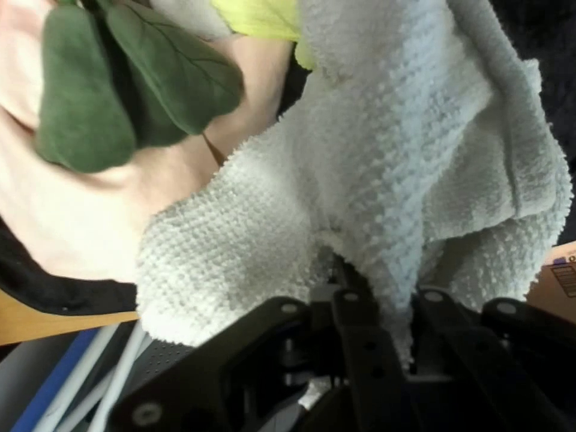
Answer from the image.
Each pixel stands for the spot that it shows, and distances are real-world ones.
Tell me the distance between the point at [471, 295] and the point at [37, 260]. No need to be exact.
Answer:
28 centimetres
Tell me the distance between the point at [84, 20] and the point at [557, 66]. No need to be exact.
Answer:
30 centimetres
Tell me the distance between the point at [326, 321] and the point at [285, 83]. No need to be exact.
Answer:
24 centimetres
Tell me the distance from the camera to the point at [285, 83]. No need to be exact.
Answer:
32 centimetres
Estimate the camera's range to the point at [557, 66]. No need to be exact.
Answer:
31 centimetres
